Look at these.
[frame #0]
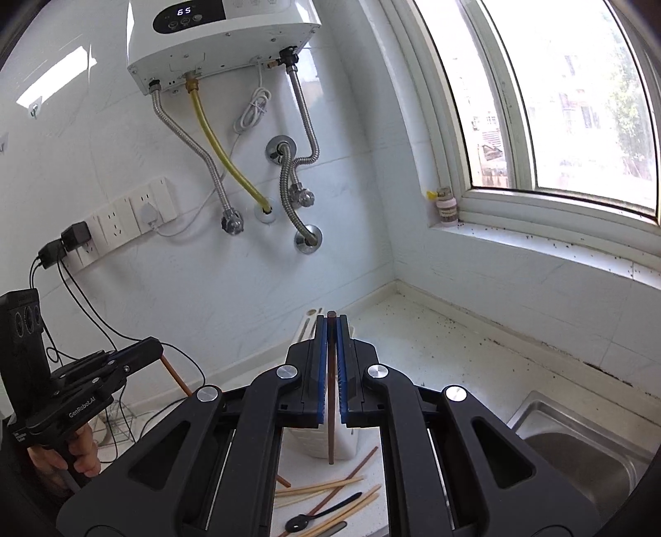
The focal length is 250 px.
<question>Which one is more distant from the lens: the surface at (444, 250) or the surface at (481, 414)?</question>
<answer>The surface at (444, 250).</answer>
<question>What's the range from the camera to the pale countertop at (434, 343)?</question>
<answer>~49.1 centimetres.</answer>
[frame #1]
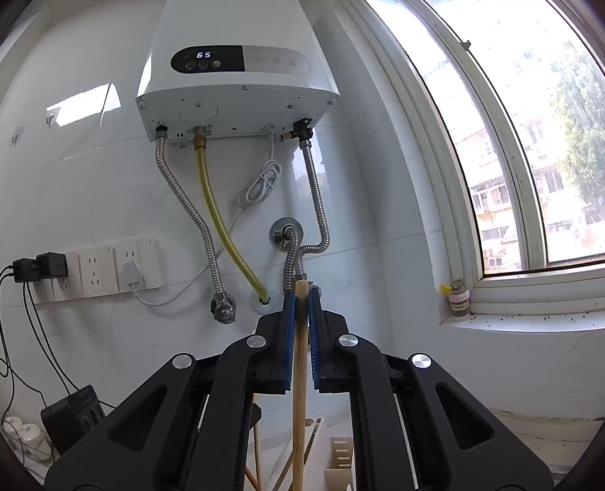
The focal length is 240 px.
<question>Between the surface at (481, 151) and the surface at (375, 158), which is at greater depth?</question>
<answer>The surface at (375, 158).</answer>
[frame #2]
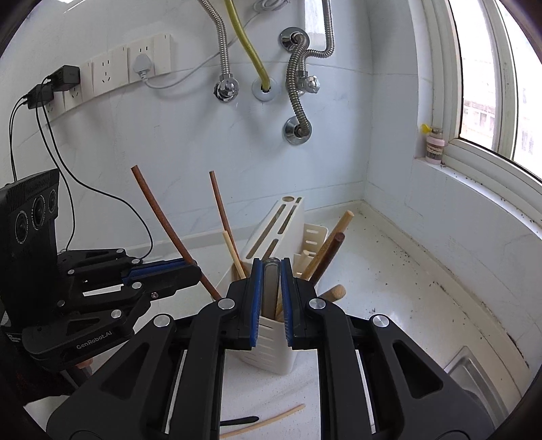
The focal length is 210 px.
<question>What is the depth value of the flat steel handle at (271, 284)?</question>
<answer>~12.7 centimetres.</answer>
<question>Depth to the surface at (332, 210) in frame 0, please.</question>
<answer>~57.8 centimetres.</answer>
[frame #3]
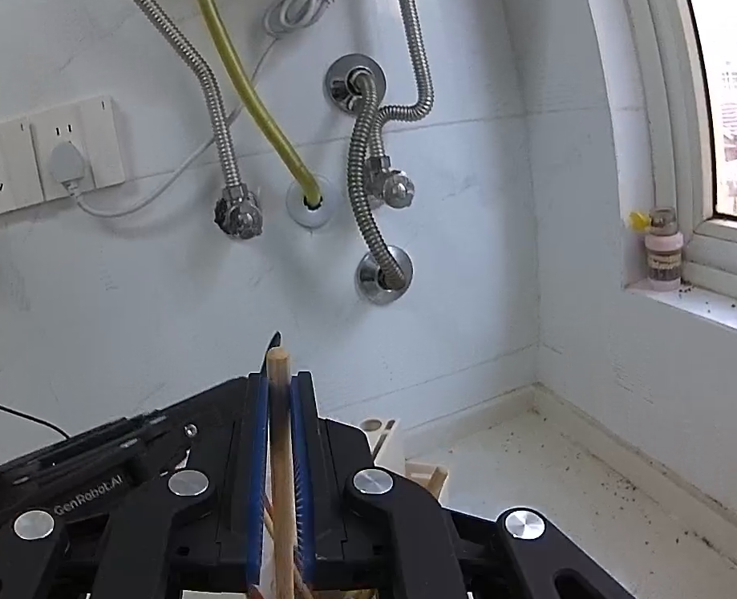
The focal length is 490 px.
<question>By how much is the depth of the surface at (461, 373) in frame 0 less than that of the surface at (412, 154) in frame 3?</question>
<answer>12.6 centimetres.</answer>
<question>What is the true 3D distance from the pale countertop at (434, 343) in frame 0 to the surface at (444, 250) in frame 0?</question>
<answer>~20.0 centimetres.</answer>
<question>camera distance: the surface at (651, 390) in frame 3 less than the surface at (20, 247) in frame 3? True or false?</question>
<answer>False.</answer>
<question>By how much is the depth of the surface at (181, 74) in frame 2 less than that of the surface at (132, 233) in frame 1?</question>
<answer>4.7 centimetres.</answer>
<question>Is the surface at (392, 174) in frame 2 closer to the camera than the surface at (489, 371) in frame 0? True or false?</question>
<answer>False.</answer>
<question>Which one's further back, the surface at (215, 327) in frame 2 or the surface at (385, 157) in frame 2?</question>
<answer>The surface at (385, 157) in frame 2.</answer>
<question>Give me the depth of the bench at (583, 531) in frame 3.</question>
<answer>~44.1 centimetres.</answer>
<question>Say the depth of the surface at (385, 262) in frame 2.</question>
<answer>~40.1 centimetres.</answer>
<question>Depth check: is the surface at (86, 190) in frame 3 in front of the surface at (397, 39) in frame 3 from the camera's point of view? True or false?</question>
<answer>True.</answer>
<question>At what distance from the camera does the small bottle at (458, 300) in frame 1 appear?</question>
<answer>~37.1 centimetres.</answer>
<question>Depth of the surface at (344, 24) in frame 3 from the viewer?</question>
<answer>~45.6 centimetres.</answer>
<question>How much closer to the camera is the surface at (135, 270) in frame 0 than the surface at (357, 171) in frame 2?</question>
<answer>10.9 centimetres.</answer>
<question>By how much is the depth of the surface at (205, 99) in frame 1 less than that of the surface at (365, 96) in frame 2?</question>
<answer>12.9 centimetres.</answer>
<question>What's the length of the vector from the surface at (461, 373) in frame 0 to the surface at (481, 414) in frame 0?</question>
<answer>~43.0 centimetres.</answer>
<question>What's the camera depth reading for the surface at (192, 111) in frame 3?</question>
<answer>~42.7 centimetres.</answer>
